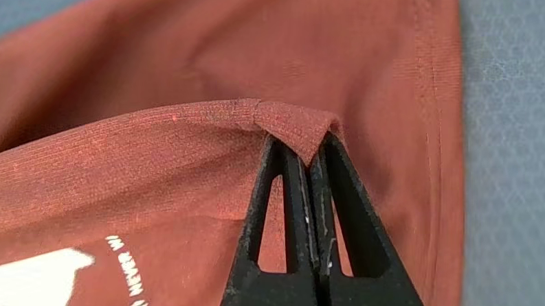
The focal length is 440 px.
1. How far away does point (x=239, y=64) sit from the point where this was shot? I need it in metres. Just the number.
0.197
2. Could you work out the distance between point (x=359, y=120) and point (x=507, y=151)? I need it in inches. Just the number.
2.9
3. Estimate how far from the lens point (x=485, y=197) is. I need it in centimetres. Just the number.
20.1
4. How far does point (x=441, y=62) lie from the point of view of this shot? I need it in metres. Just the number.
0.186
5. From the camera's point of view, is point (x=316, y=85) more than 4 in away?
Yes
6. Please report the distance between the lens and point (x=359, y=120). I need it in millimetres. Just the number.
185
